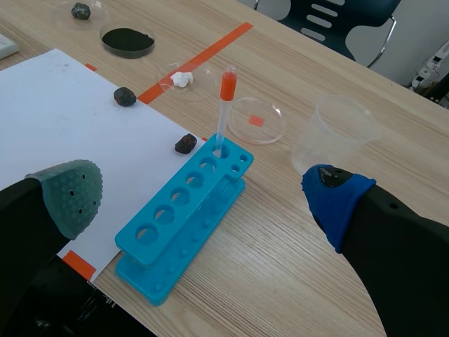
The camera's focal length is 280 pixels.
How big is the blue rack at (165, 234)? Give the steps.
Real size ≈ 16.9 cm
Edges: (129, 283), (230, 141)
Size in the image = √((230 - 129)² + (283 - 141)²) = 174 px
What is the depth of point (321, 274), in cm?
30.9
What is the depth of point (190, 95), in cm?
42.3
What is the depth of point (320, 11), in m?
1.100
